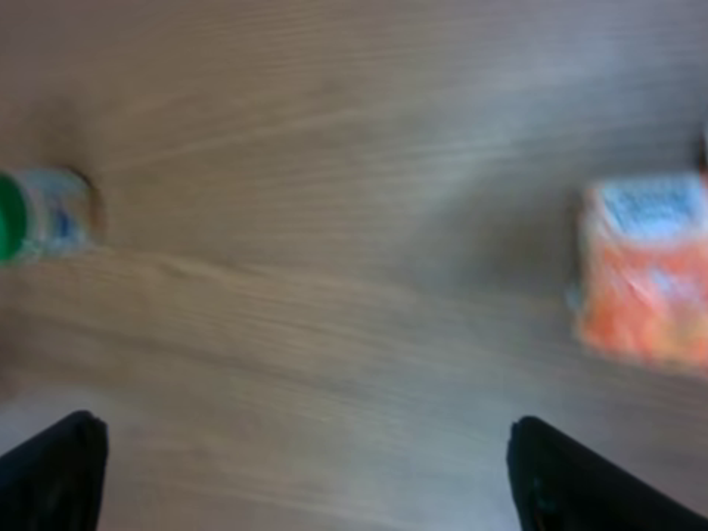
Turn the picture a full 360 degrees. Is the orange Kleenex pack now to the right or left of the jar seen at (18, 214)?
right
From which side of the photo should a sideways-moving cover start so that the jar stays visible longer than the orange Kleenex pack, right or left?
right
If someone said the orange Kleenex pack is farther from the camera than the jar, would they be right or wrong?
wrong
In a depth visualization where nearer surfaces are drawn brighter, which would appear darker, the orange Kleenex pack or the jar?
the jar
